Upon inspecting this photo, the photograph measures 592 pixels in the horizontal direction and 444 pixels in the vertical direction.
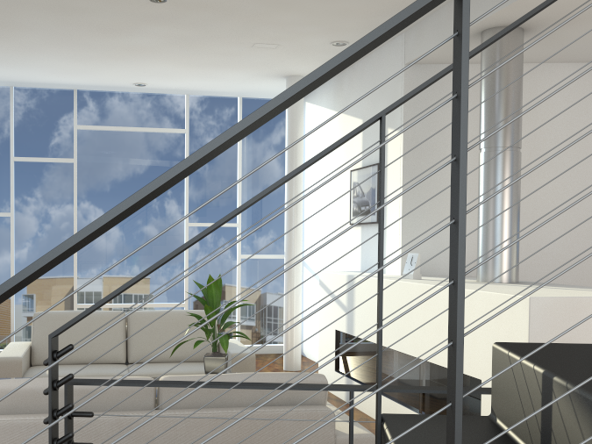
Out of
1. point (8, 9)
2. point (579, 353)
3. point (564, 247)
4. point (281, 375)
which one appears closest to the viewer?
point (579, 353)

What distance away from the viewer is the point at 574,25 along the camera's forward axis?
167 inches

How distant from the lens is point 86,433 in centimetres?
258

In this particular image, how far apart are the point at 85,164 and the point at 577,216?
13.6 feet

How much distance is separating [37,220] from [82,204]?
0.42 m

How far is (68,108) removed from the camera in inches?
273

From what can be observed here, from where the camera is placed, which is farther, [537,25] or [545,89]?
[545,89]

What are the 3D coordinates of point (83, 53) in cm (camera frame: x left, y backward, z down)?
(154, -563, -121)

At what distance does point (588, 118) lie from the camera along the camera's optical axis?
201 inches

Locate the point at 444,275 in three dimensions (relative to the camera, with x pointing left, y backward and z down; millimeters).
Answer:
(-954, -5080, 345)

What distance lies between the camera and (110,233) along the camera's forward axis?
7.00 meters

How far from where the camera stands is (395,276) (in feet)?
16.0

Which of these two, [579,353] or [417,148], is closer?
[579,353]

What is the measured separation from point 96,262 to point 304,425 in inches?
180

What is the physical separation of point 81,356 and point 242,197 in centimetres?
268

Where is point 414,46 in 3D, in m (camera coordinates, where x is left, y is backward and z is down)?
(-0.73, -4.98, -1.08)

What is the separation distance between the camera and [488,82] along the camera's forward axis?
4282mm

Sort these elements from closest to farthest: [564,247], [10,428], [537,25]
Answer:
1. [10,428]
2. [537,25]
3. [564,247]

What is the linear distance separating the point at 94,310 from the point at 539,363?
0.94 metres

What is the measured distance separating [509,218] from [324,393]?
6.00 feet

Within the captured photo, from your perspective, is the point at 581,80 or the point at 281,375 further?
the point at 581,80

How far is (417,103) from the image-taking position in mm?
5114

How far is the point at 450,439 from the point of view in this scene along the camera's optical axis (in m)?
0.85
